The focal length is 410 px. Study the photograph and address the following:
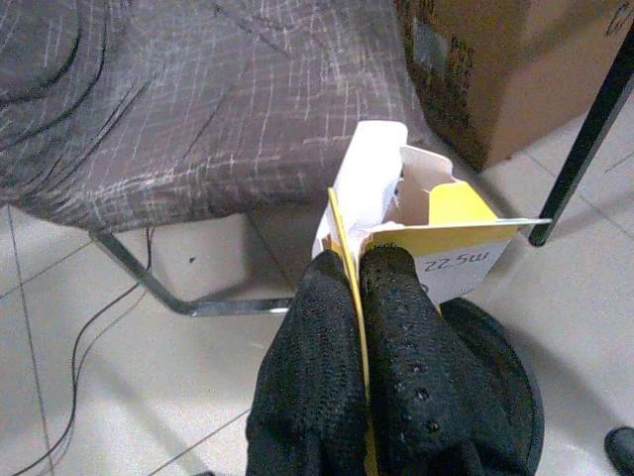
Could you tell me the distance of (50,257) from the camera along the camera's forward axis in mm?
913

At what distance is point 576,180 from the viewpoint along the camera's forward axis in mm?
549

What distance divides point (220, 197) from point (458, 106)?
1.699 feet

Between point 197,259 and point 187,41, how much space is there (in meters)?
0.447

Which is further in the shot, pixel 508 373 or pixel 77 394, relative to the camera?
pixel 77 394

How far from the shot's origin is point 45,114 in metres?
0.434

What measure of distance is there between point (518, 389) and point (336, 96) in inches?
14.41

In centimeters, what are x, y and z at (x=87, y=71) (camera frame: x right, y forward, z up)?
(-28.8, 49.2, 20.5)

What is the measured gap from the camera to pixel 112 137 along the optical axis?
1.498 ft

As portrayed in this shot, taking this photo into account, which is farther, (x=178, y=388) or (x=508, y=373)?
(x=178, y=388)

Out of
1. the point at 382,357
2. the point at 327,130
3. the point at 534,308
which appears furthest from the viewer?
the point at 534,308

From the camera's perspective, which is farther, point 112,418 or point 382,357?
point 112,418

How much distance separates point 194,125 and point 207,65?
9.4 centimetres

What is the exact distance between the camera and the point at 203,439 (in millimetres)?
679

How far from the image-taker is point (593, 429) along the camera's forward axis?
1.896 ft

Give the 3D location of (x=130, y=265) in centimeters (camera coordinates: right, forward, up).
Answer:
(-27.6, 58.0, -3.9)

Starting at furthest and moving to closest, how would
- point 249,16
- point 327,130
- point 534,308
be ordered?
1. point 534,308
2. point 249,16
3. point 327,130

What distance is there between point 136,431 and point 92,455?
3.37 inches

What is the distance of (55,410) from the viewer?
0.754 m

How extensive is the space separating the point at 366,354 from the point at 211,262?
2.604 ft

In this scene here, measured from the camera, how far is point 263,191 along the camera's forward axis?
394 millimetres

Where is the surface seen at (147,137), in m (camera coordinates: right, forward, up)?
(-0.192, 0.443, 0.112)

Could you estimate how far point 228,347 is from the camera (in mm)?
740
